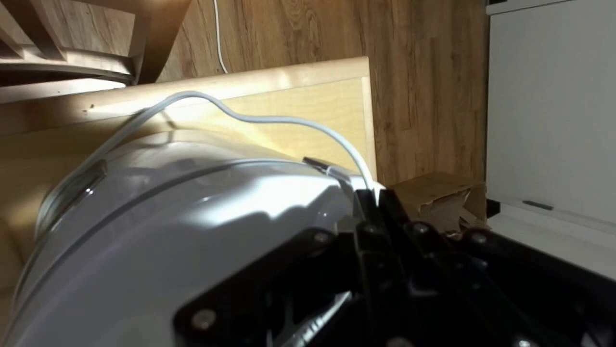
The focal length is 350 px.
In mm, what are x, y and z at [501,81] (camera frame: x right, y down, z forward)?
(976, -477, 1811)

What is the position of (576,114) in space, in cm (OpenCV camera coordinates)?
(116.9, -26.3, 155.4)

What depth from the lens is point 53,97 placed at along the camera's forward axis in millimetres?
322

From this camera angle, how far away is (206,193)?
167mm

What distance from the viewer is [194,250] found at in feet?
0.518

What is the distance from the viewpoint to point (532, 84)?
1685 mm

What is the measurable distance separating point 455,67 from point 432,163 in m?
0.485

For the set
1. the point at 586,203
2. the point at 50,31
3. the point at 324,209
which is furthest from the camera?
the point at 586,203

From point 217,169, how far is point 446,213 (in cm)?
151.9

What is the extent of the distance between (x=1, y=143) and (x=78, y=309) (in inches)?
10.07

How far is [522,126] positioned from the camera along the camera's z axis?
5.820ft

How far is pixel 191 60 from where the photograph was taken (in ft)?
3.758

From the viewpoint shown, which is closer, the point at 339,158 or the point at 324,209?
the point at 324,209

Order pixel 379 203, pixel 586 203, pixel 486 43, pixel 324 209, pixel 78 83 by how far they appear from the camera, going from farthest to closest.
pixel 486 43
pixel 586 203
pixel 78 83
pixel 324 209
pixel 379 203

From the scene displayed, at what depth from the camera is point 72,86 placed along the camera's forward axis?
0.598 m

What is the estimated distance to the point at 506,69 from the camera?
5.817 ft

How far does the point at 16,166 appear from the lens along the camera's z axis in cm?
31.6

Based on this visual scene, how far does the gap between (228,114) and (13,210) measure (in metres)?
0.220

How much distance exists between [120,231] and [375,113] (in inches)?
57.68

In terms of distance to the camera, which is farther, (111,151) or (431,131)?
(431,131)

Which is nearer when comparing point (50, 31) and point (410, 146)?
point (50, 31)

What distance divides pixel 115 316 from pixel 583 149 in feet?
6.317

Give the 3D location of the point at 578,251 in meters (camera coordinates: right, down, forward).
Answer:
(1.175, 0.340, 1.550)
